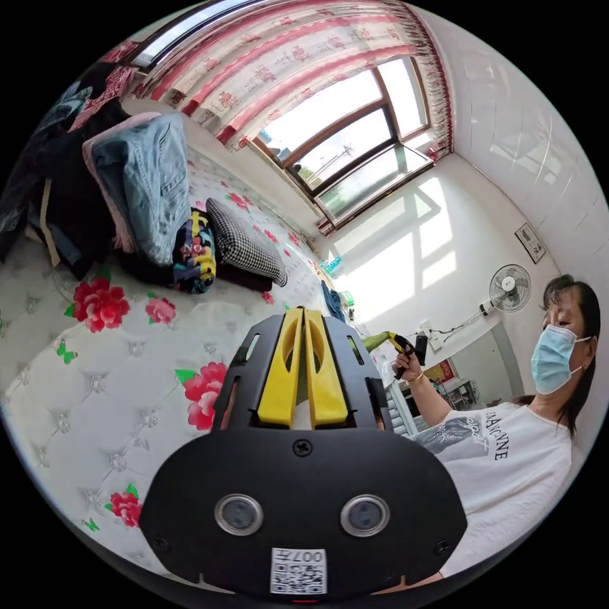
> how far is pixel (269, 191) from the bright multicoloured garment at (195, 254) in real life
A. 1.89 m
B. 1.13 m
A
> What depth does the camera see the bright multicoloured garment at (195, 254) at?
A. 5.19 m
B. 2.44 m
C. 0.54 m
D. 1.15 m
C
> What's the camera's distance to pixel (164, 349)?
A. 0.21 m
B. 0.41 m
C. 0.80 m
B
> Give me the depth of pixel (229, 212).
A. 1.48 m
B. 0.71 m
B
